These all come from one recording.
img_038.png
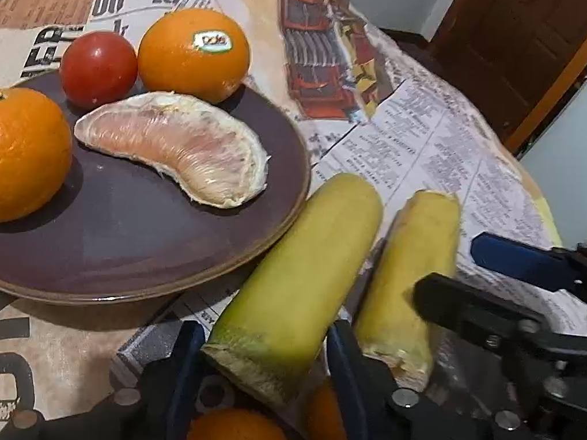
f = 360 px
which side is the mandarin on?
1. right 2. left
2.
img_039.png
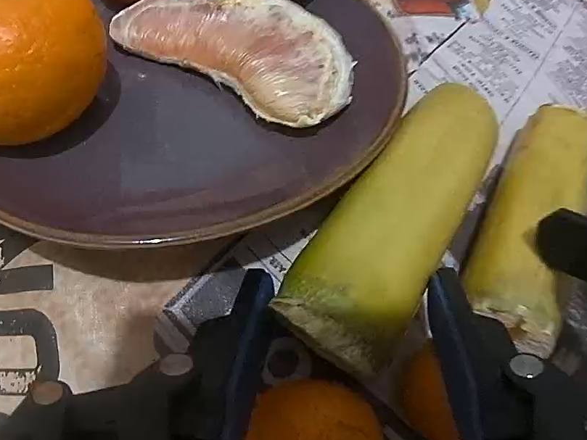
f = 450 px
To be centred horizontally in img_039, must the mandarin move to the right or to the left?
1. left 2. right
2.
